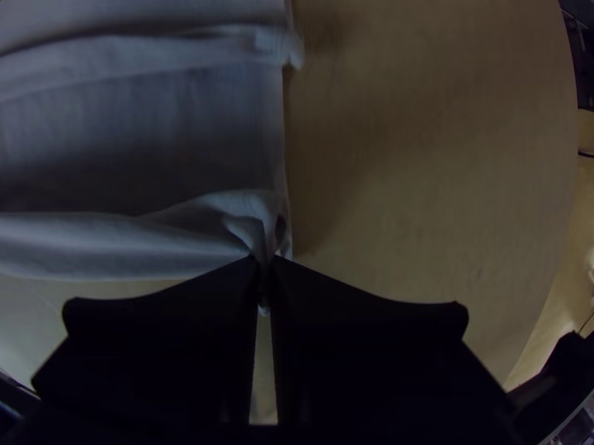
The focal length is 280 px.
Prompt: Please tell me the depth of point [153, 94] as seen from the camera. No need to be exact. Spell it out.
Response: five inches

Prompt: Point [38, 91] is how far from the camera? No need to be exact. Spell it out.
Response: five inches

Prompt: What is the distance between the camera and point [252, 161]? No need to be exact. Spell it out.
Response: six inches

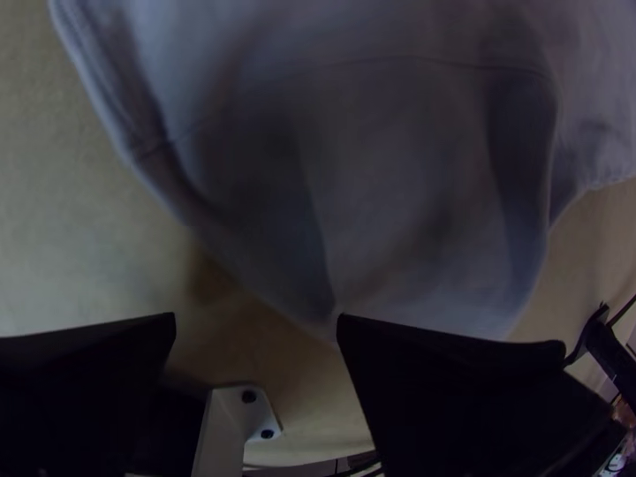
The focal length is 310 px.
Prompt: Please tell me the depth of point [321, 263] as seen from the camera. No need to be exact. Spell it out.
Response: four inches

Prompt: Point [329, 285] is how far from the camera? No need to be exact. Spell it out.
Response: five inches

Prompt: What is the distance between the camera and point [299, 369]? No need to be exact. Spell it out.
Response: five inches

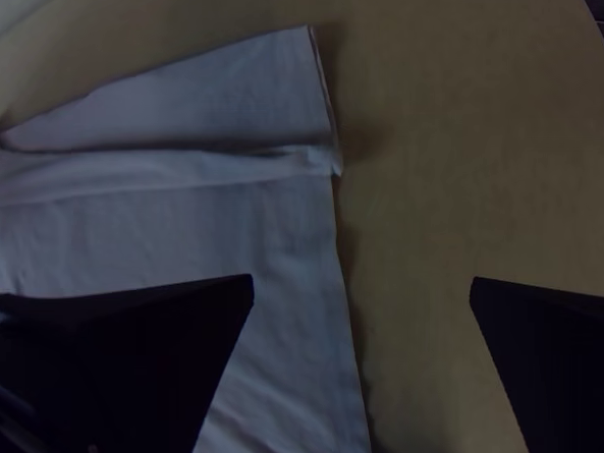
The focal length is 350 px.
Prompt: Please tell me the depth of point [107, 61] as seen from the camera. No need to be exact. Spell it out.
Response: twelve inches

Prompt: Point [72, 113] is how far from the camera? No need to be exact. Spell it out.
Response: twelve inches

Prompt: What is the distance between the camera and point [406, 144]? No need to be exact. Spell it out.
Response: ten inches

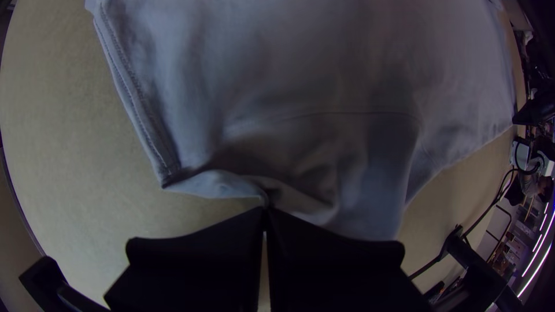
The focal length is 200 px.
Prompt: Please tell me the depth of point [142, 92] as seen from the camera. No need to be exact. Spell it out.
Response: four inches

Prompt: Point [305, 13] is how far from the camera? No need to be exact. Spell it out.
Response: three inches

Prompt: What is the distance between the camera and point [391, 196]? No need to be exact. Spell it out.
Response: five inches

